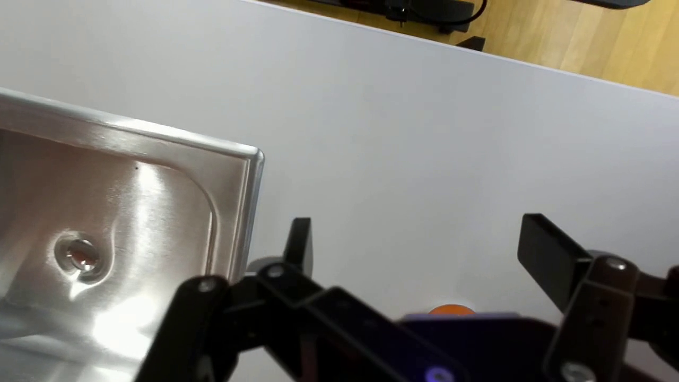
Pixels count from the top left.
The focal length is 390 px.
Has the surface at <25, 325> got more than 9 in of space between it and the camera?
yes
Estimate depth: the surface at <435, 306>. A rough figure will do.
Approximately 0.35 m.
